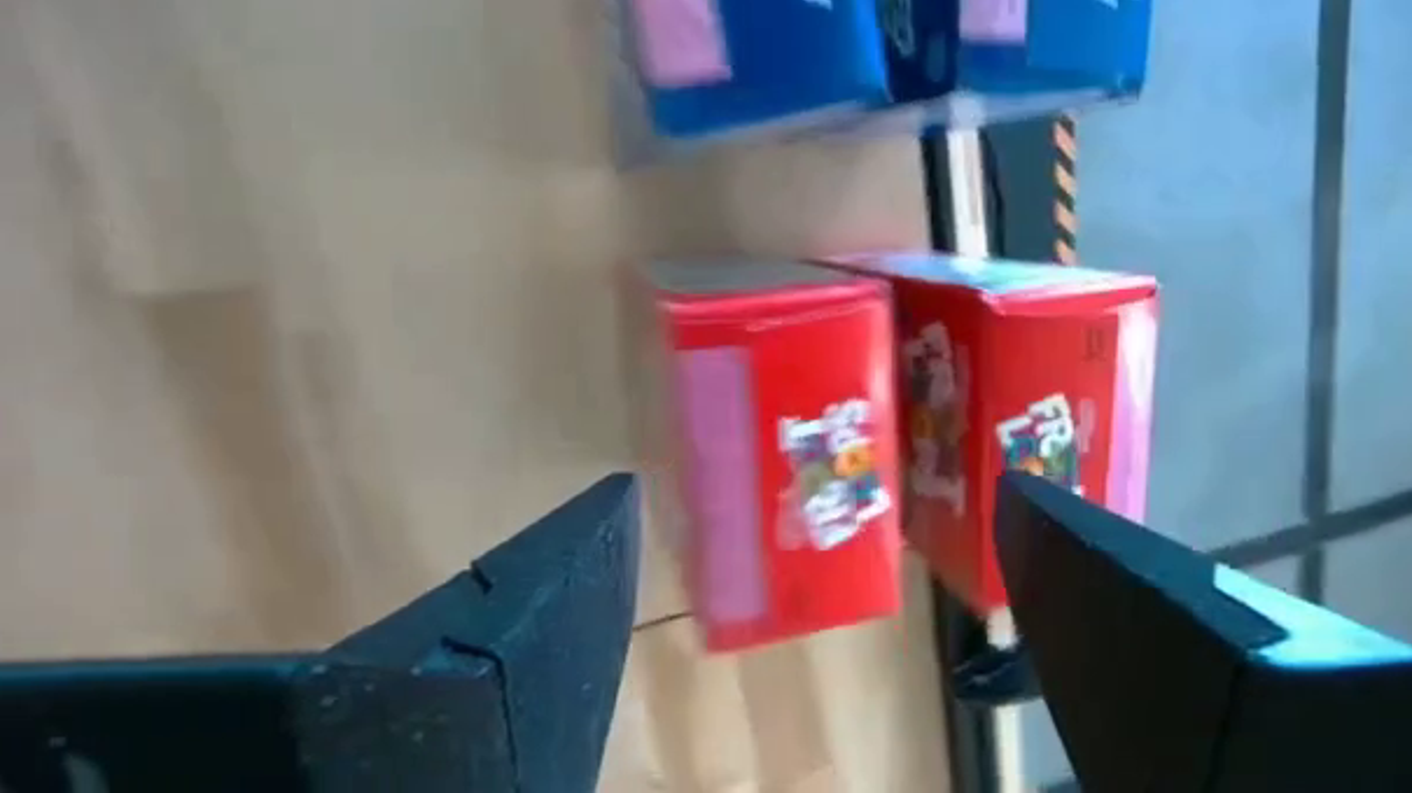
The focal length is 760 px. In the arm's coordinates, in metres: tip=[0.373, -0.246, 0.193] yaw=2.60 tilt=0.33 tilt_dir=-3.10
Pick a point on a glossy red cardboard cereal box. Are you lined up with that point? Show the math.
Glossy red cardboard cereal box: pixel (778, 327)
Where the gripper would land: (766, 443)
Error right in the picture ≈ 0.002 m
Error up in the picture ≈ 0.022 m
Picture right, in the arm's axes = (cos(yaw), sin(yaw)) = (cos(2.60), sin(2.60)) = (-0.857, 0.516)
Picture up, in the arm's axes = (-sin(yaw), cos(yaw)) = (-0.516, -0.857)
Move = error right * picture right + error up * picture up = 0.002 * (-0.857, 0.516) + 0.022 * (-0.516, -0.857) = (-0.013, -0.018) m
Goal = tip + move = (0.373, -0.246) + (-0.013, -0.018) = (0.360, -0.264) m
Distance to move = sqrt((-0.013)^2 + (-0.018)^2) = 0.022 m
Lined up (within 0.02 m)? 0.022 >= 0.02, so no
